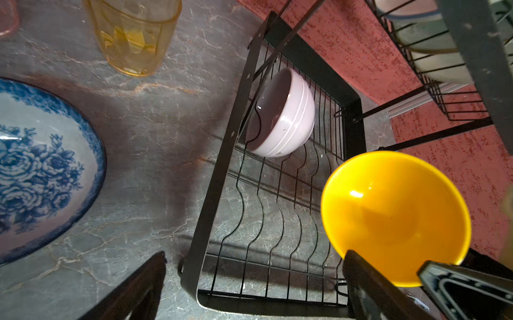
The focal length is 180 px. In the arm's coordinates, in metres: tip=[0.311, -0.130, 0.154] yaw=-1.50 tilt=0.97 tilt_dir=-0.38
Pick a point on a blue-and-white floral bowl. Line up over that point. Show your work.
Blue-and-white floral bowl: at (41, 166)
Going straight down, the gripper lands at: (203, 252)
Gap right in the picture ≈ -0.131 m
Gap up in the picture ≈ 0.066 m
Picture right, in the arm's axes = (cos(yaw), sin(yaw)) = (cos(-1.50), sin(-1.50)) = (0.071, -0.997)
Picture up, in the arm's axes = (-sin(yaw), cos(yaw)) = (0.997, 0.071)
Move = gap right × picture right + gap up × picture up = -0.131 × (0.071, -0.997) + 0.066 × (0.997, 0.071) = (0.057, 0.135) m
Goal = tip + move = (0.311, -0.130) + (0.057, 0.135) = (0.368, 0.005) m
Length of the move = √(0.057² + 0.135²) = 0.147 m
Lined up before the move (within 0.02 m)? 0.147 ≥ 0.02, so no
